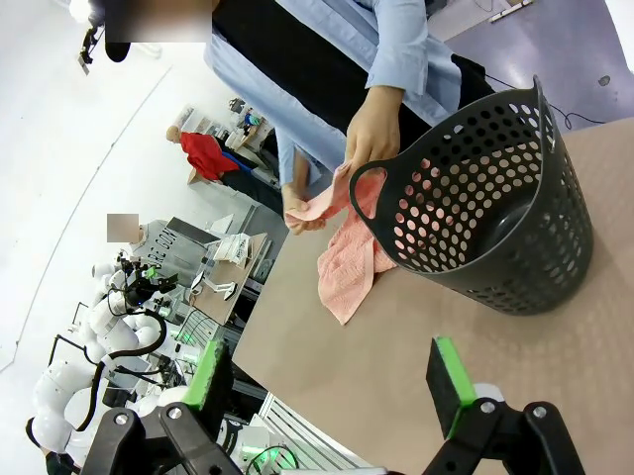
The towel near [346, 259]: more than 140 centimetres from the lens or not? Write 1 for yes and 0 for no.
0
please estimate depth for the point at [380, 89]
Measured from the camera, the point at [380, 89] is 55.4 centimetres away.
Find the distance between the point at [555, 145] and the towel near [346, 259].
The distance separating the point at [555, 145] and the towel near [346, 259] is roughly 59.6 centimetres.
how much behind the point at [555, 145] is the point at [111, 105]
Subtracting the depth of the point at [555, 145] from that of the point at [111, 105] gives 337.8 centimetres.
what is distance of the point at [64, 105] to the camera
The point at [64, 105] has a depth from the camera of 332.6 centimetres.
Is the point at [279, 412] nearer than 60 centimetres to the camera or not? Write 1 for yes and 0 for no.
0
